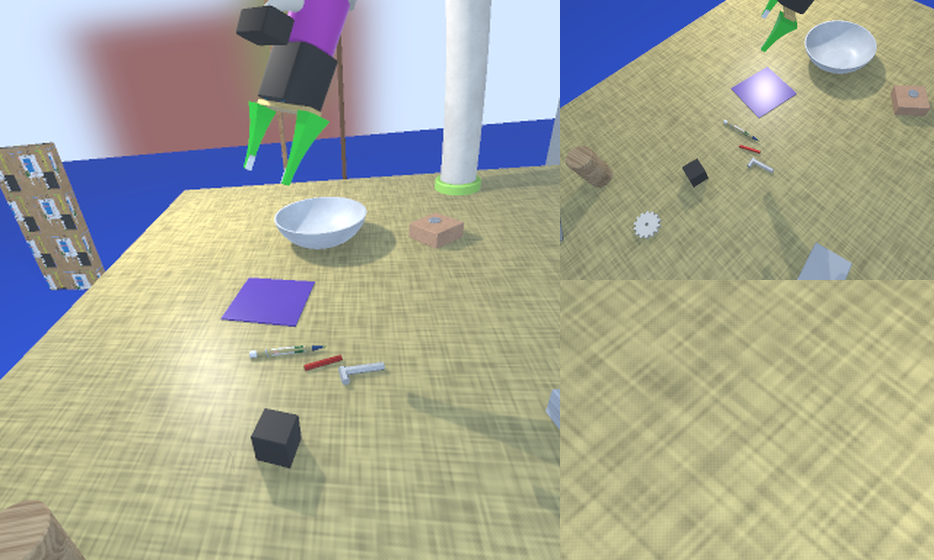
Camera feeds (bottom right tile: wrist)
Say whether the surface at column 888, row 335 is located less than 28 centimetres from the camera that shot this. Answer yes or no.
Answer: no
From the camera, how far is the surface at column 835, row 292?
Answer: approximately 42.5 centimetres
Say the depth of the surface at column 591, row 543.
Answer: approximately 33.9 centimetres
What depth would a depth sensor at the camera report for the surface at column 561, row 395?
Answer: approximately 38.1 centimetres
